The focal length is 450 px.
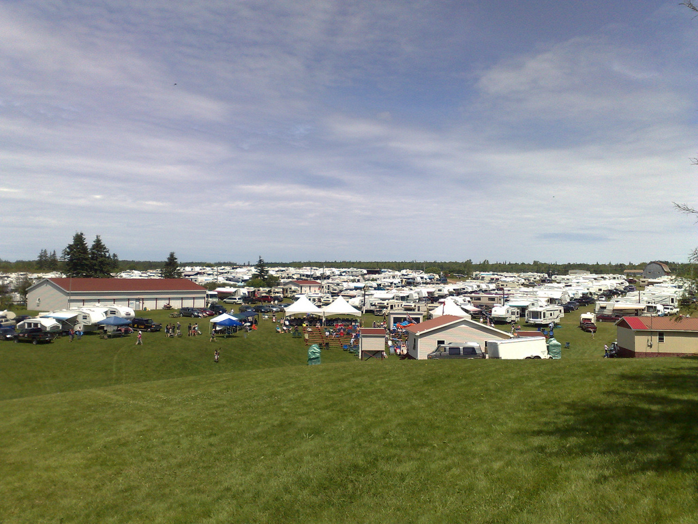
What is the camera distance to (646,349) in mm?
30656

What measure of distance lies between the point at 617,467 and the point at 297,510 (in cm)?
690

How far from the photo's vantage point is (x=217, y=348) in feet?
141

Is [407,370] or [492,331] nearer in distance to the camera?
[407,370]

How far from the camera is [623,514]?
783cm

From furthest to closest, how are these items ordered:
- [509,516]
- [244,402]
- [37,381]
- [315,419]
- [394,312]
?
[394,312]
[37,381]
[244,402]
[315,419]
[509,516]

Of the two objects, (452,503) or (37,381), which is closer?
(452,503)

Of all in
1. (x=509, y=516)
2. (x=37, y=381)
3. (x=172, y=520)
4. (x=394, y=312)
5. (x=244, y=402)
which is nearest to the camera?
(x=509, y=516)

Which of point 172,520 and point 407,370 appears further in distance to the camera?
point 407,370

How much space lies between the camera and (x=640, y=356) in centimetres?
3077

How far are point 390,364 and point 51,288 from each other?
206 ft

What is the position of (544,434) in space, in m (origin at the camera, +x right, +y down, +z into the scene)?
(5.12, 4.51, 11.87)

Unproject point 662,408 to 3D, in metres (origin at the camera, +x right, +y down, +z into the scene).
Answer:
(8.39, 3.91, 12.10)

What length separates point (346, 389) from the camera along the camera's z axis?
18641 mm

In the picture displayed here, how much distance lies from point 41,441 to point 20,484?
12.0ft

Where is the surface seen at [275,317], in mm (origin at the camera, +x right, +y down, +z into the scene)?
(-10636, 7989, 65125)

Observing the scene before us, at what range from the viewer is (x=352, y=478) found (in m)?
11.2

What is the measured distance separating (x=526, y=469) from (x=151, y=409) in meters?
15.6

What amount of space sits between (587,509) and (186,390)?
1885 cm

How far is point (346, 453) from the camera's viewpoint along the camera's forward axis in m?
12.7

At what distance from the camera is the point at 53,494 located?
41.2ft

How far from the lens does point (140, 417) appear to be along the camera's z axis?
1823 cm

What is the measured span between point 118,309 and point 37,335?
1204cm
